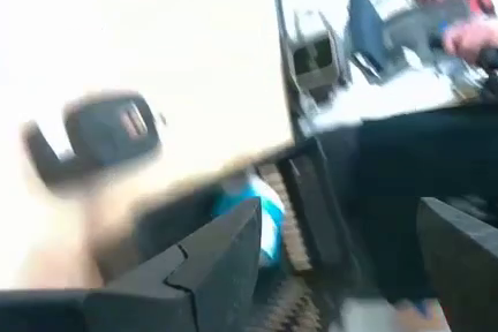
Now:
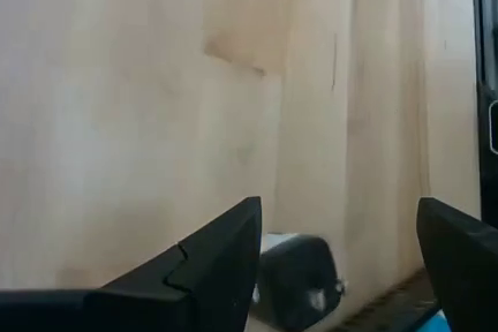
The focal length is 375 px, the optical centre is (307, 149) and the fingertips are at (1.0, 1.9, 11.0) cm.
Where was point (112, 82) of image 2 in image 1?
out of view
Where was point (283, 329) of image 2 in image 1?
[96, 162]
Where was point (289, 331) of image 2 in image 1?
[105, 166]
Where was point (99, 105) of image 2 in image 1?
out of view
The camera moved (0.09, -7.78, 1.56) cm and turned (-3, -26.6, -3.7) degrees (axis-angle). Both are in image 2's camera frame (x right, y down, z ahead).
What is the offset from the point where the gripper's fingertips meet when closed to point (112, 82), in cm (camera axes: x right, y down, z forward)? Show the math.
Match in image 1: out of view, so can't triangulate
Depth ≈ 17.2 cm
Right of the camera = (x − centre x) × depth / focal length = (112 − 307) × 17.2 / 375 = -8.9 cm
Down from the camera = (y − centre y) × depth / focal length = (82 − 149) × 17.2 / 375 = -3.1 cm
Offset = (right, down, depth) − fingertips = (-8.9, -3.1, 17.2) − (1.0, 1.9, 11.0) = (-9.9, -5.0, 6.2) cm
Between the fingers? no
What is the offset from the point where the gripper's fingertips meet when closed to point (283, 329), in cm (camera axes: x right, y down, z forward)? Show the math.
Match in image 1: (96, 162)
Lens distortion: small
Without the rotation = (96, 162) rotated by (3, 26.6, 3.7) degrees = (289, 135)
Shift in y = 135 − 329 = -194 px
Pixels from centre = 135 − 149 = -14 px
Depth = (focal length × move down − pixels from centre × move ahead) / shift = (375 × (-7.78) − (-14) × 1.56) / (-194) = (-2917.5 − (-21.84)) / (-194) = -2895.66 / (-194) = 14.9 cm
Right of the camera = (x − centre x) × depth / focal length = (283 − 307) × 14.9 / 375 = -1.0 cm
Down from the camera = (y − centre y) × depth / focal length = (329 − 149) × 14.9 / 375 = 7.2 cm
Offset = (right, down, depth) − fingertips = (-1.0, 7.2, 14.9) − (1.0, 1.9, 11.0) = (-2.0, 5.3, 3.9) cm
Between the fingers? no
